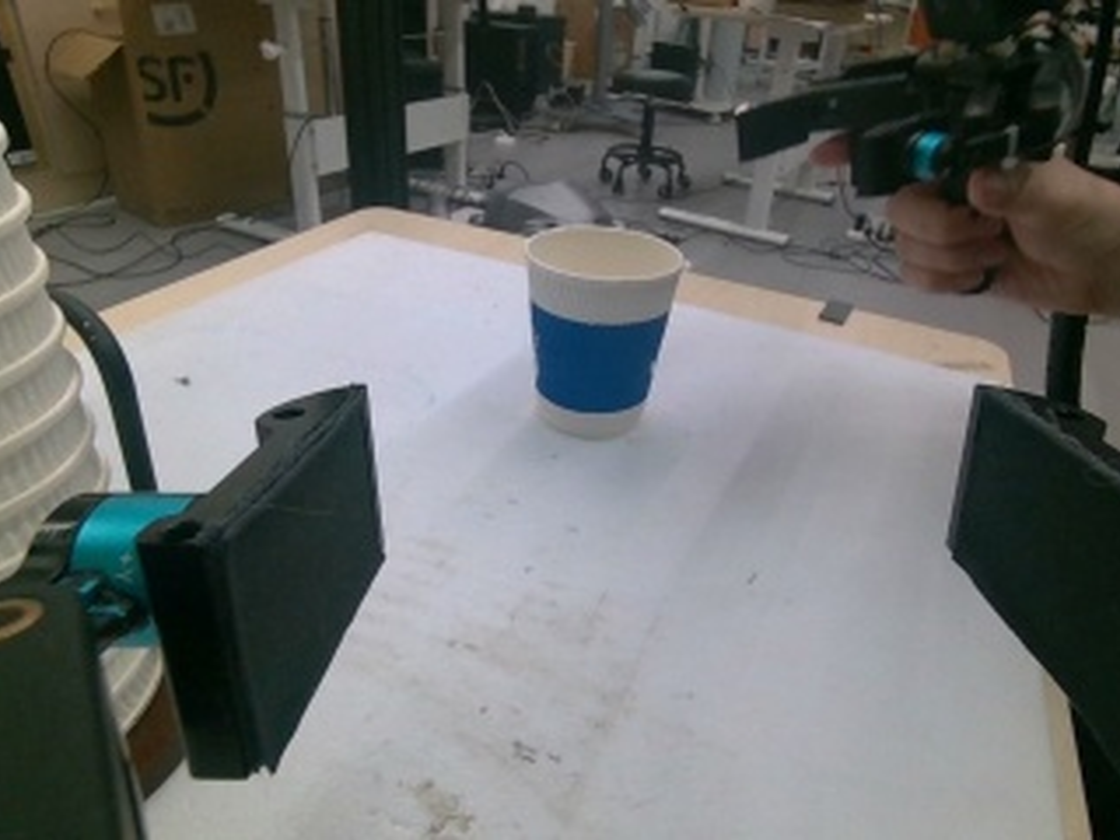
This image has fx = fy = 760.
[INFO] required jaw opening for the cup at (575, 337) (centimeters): 6.5
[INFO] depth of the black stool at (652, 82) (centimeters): 296.3
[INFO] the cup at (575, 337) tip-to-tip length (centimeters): 10.7
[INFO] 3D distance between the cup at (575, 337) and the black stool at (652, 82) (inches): 114.5
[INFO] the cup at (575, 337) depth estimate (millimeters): 361
